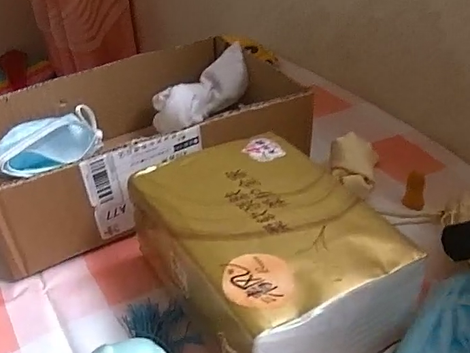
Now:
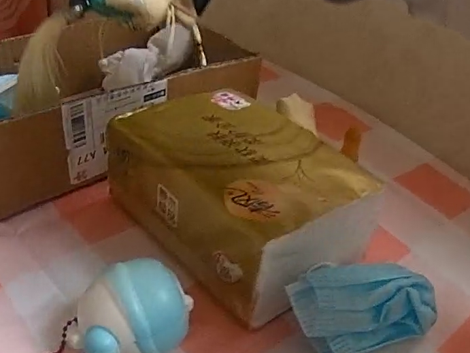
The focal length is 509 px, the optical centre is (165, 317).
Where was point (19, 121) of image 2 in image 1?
[36, 180]
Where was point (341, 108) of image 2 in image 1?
[413, 143]
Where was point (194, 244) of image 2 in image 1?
[202, 319]
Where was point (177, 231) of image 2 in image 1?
[189, 302]
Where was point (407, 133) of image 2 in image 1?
out of view
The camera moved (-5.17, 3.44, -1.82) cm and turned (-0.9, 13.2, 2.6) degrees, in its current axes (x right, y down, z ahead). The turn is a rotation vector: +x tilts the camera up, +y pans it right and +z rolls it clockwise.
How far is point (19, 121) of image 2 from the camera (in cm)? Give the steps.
In image 1: (36, 180)
Lens distortion: too large to triangulate
Estimated depth ≈ 25.7 cm
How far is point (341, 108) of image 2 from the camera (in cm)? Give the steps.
In image 1: (413, 143)
Lens distortion: too large to triangulate
Estimated depth ≈ 41.9 cm
